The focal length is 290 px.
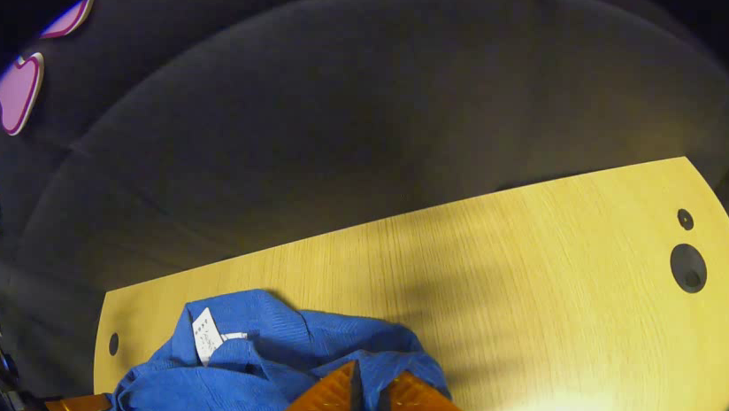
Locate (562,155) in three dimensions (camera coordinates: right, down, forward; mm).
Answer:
(180, -61, 212)

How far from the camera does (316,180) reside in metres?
0.23

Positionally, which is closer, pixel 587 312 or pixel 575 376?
pixel 575 376

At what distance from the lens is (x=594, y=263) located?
0.594 ft

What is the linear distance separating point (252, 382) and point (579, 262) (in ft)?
1.00

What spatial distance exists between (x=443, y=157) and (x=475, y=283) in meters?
0.12

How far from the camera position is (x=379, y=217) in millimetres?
286

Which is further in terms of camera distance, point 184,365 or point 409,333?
point 184,365

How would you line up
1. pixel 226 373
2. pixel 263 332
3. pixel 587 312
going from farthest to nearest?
pixel 263 332
pixel 226 373
pixel 587 312

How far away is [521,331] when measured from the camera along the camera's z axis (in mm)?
170

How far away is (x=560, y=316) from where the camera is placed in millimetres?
165

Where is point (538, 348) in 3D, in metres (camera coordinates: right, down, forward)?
(0.131, 0.113, 0.155)

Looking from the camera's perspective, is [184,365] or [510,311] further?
[184,365]

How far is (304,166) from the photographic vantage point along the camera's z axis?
212 millimetres

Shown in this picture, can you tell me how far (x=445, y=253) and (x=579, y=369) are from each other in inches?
6.49

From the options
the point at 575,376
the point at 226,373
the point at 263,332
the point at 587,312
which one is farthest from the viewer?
the point at 263,332

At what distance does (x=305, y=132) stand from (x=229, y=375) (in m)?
0.23

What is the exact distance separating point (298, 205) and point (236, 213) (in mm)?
64

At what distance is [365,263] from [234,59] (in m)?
0.22

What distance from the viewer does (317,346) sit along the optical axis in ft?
0.70

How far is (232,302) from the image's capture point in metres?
0.27

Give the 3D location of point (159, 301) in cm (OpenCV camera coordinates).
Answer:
(-33.5, 16.0, 34.5)

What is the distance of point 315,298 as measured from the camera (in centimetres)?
25.5
